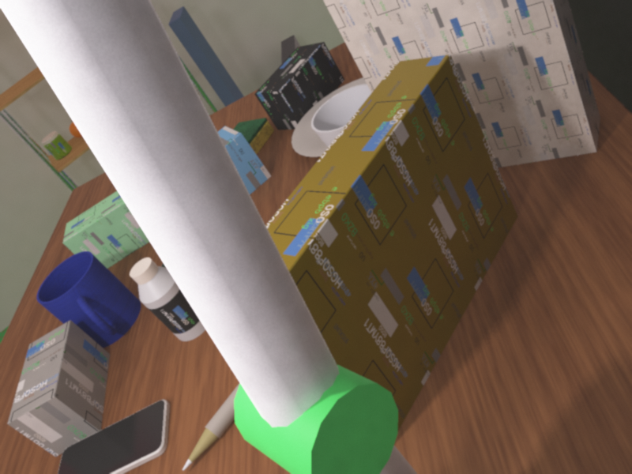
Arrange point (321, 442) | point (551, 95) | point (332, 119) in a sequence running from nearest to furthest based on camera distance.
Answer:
point (321, 442)
point (551, 95)
point (332, 119)

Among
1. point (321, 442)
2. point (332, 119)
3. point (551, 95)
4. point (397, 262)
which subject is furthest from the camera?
point (332, 119)

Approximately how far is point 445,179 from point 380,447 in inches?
11.02

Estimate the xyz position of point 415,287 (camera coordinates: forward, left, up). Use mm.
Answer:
(507, -82, -41)

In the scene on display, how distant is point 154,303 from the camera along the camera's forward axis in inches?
27.62

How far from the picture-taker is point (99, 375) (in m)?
0.756

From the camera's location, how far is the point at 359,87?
761 millimetres

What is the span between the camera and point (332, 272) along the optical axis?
0.436 m

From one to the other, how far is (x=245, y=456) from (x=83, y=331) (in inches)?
12.49

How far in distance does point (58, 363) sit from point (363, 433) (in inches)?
20.58

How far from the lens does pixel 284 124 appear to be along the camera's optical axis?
3.329 ft

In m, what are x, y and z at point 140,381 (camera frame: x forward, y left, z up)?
(0.732, 0.209, -0.172)

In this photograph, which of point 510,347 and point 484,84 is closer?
point 510,347

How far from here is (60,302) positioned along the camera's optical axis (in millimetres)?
770

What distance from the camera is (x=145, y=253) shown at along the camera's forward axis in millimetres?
960

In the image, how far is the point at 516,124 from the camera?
636 mm

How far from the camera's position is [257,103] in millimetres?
1172

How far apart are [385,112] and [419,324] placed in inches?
6.98

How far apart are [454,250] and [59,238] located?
0.885m

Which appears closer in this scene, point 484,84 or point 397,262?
point 397,262

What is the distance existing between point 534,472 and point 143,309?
572 millimetres

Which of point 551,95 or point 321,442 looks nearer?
point 321,442

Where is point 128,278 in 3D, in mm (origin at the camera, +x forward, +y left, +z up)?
(929, 283, -63)
